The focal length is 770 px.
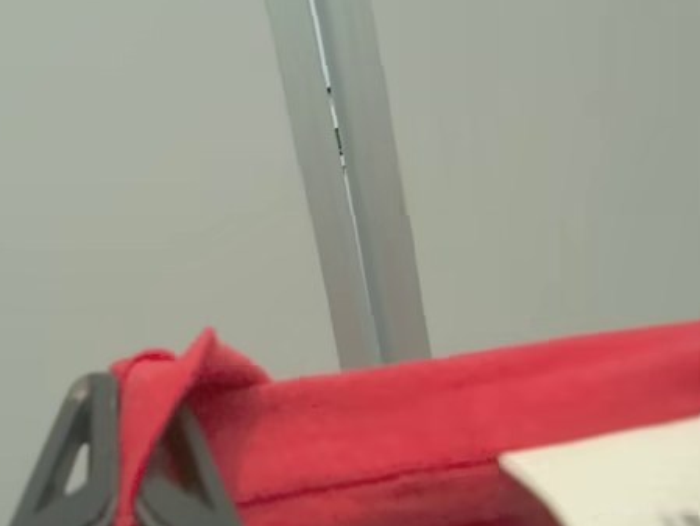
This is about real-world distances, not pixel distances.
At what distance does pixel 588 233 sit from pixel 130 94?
36.5 centimetres

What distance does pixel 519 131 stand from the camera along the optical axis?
2.123 feet

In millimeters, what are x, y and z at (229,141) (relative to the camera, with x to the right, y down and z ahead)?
(-86, -89, 573)

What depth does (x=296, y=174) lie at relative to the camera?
1.945 ft

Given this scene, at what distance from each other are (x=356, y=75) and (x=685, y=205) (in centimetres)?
27.8

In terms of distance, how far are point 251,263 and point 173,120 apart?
0.390 ft

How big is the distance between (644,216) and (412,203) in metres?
0.18

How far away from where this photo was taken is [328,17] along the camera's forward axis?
0.60 meters

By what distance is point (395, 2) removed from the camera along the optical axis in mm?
613

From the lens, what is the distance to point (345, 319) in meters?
0.61

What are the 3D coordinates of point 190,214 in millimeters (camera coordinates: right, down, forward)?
(-113, -37, 564)

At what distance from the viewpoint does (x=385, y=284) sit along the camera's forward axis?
62.6cm

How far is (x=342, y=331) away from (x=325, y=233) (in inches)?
3.01

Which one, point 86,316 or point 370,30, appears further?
point 370,30

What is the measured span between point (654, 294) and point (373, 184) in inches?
9.48

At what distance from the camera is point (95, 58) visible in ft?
1.76

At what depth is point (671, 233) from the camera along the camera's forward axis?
2.273 feet

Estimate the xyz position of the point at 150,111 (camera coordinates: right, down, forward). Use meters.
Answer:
(-0.140, -0.111, 0.552)

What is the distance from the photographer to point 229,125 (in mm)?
573

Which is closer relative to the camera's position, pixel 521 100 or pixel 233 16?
pixel 233 16
